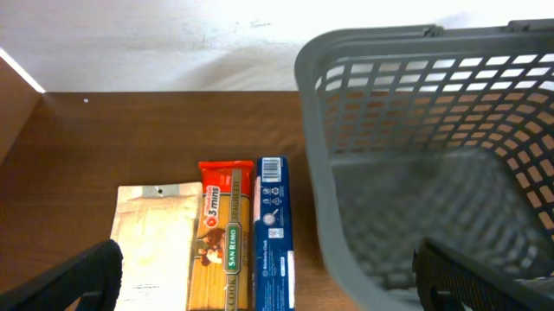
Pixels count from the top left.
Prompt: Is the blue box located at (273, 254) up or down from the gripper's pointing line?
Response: down

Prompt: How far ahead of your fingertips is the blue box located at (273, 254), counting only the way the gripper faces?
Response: about 22.7 cm

